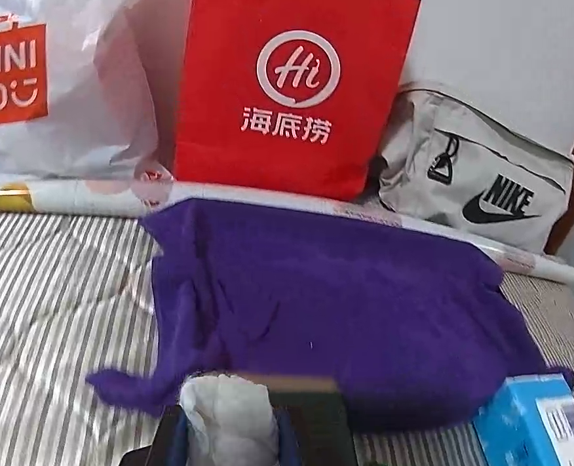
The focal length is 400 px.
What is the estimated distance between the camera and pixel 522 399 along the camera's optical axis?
0.790ft

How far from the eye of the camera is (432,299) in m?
0.394

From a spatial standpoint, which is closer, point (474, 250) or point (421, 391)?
point (421, 391)

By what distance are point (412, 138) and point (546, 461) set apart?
1.254 ft

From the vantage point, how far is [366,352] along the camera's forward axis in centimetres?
30.7

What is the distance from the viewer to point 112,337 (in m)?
0.263

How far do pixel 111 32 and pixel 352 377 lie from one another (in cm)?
34.9

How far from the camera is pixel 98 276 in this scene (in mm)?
307

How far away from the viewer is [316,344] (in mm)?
300

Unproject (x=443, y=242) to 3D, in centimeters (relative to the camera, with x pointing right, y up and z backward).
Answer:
(17.9, -0.4, -43.8)

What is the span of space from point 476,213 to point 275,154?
26.7cm

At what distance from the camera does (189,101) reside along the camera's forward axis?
40.1cm

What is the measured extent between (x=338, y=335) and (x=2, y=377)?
0.840ft

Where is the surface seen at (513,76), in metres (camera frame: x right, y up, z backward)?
(0.370, 0.270, -0.547)

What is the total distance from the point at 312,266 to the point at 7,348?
0.898ft

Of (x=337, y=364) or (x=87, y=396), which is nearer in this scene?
(x=87, y=396)

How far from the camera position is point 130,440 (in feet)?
0.670

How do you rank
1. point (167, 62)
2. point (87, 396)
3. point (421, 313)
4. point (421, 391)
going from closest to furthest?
point (87, 396) → point (421, 391) → point (421, 313) → point (167, 62)

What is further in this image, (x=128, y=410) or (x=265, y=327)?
(x=265, y=327)

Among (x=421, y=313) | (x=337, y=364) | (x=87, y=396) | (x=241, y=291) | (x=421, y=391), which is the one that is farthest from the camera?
(x=421, y=313)

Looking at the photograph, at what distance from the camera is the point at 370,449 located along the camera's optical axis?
0.799 ft

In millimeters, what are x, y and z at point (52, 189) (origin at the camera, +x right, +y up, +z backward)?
(-221, 51, -339)

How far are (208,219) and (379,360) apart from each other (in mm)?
192
